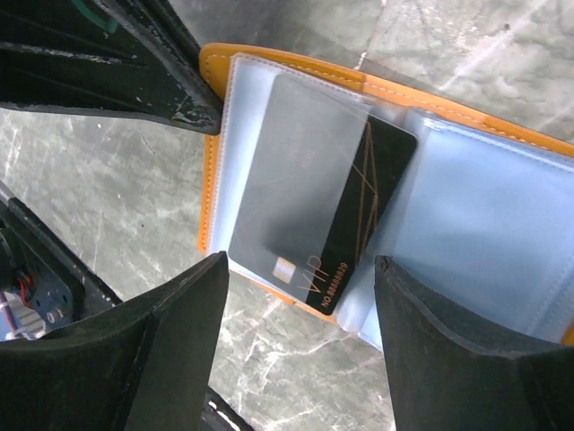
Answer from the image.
Looking through the camera, the spot at (437, 29) is about 12 cm away.
Looking at the spot at (163, 136) and the spot at (473, 154), the one further back is the spot at (163, 136).
The distance from the camera to the spot at (102, 163) comes out to 26 cm.
Between the spot at (300, 256) and the spot at (479, 44), the greater distance from the camera belongs to the spot at (300, 256).
The spot at (445, 273) lies at roughly 13 cm from the camera.
